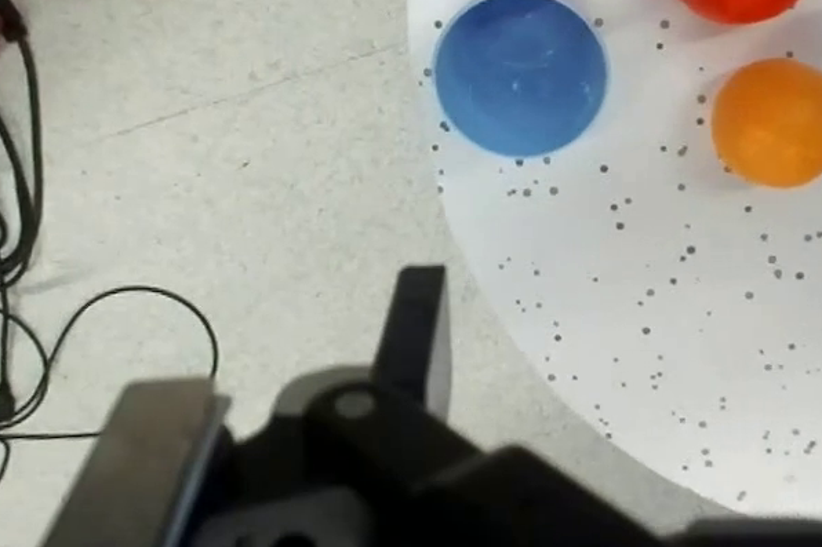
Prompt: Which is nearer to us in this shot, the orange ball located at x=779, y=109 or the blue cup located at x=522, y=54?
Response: the blue cup

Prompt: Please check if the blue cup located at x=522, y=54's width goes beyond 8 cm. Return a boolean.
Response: false

